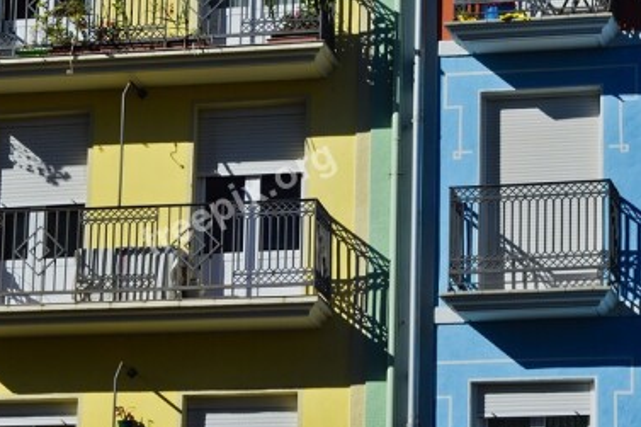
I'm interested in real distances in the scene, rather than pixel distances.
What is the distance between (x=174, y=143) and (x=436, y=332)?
4332 mm

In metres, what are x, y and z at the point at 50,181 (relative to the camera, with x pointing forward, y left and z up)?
(34.80, 3.50, 0.42)

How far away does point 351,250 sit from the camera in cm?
3338

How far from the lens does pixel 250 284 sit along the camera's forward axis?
3323 centimetres

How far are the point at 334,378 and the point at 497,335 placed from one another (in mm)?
2081

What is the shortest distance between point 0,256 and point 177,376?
9.80 ft

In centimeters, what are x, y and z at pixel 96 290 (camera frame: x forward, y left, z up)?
(3339, 279, -95)

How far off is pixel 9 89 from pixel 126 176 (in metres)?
1.96

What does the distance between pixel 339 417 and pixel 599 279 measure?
3576mm

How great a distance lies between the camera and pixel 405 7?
1341 inches

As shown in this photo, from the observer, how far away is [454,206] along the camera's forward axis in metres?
32.8

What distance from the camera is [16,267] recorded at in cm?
3450

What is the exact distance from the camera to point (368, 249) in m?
33.3

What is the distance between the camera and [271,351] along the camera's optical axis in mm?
33161

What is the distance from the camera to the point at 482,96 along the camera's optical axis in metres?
33.5

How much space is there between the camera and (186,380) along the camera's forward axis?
33295 mm

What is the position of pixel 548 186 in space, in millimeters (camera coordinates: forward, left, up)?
(32619, -2754, 328)

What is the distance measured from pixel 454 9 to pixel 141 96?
13.7 feet
